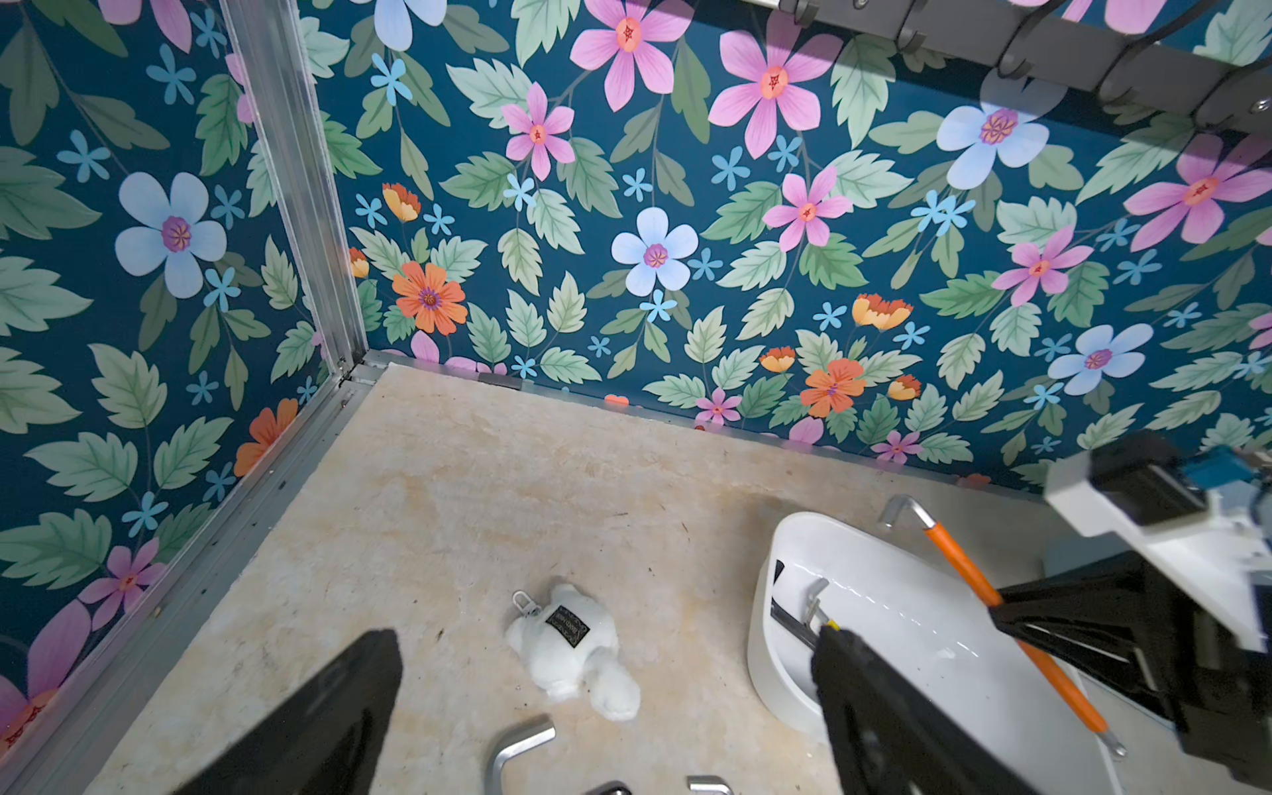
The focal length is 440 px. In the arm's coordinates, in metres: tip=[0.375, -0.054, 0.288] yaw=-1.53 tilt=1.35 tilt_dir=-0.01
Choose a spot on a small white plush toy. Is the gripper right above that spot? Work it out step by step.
Small white plush toy: pixel (572, 646)
Where the gripper would land: below the image
Gap right in the image ≈ 0.014 m
Gap up in the image ≈ 0.097 m
Image right, in the arm's axes = (cos(yaw), sin(yaw)) = (cos(-1.53), sin(-1.53)) = (0.041, -0.999)
Image up, in the arm's axes = (-sin(yaw), cos(yaw)) = (0.999, 0.041)
Move = gap right * image right + gap up * image up = 0.014 * (0.041, -0.999) + 0.097 * (0.999, 0.041) = (0.097, -0.010) m
New position = tip + move = (0.375, -0.054) + (0.097, -0.010) = (0.472, -0.064) m
Distance to move = sqrt(0.097^2 + (-0.010)^2) = 0.098 m
Lined up (within 0.02 m)? 0.098 >= 0.02, so no
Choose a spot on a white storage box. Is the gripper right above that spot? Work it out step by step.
White storage box: pixel (760, 619)
Where the gripper would land: below the image
Gap right in the image ≈ 0.154 m
Gap up in the image ≈ 0.119 m
Image right, in the arm's axes = (cos(yaw), sin(yaw)) = (cos(-1.53), sin(-1.53)) = (0.041, -0.999)
Image up, in the arm's axes = (-sin(yaw), cos(yaw)) = (0.999, 0.041)
Move = gap right * image right + gap up * image up = 0.154 * (0.041, -0.999) + 0.119 * (0.999, 0.041) = (0.125, -0.149) m
New position = tip + move = (0.375, -0.054) + (0.125, -0.149) = (0.500, -0.203) m
Distance to move = sqrt(0.125^2 + (-0.149)^2) = 0.194 m
Lined up (within 0.02 m)? 0.194 >= 0.02, so no
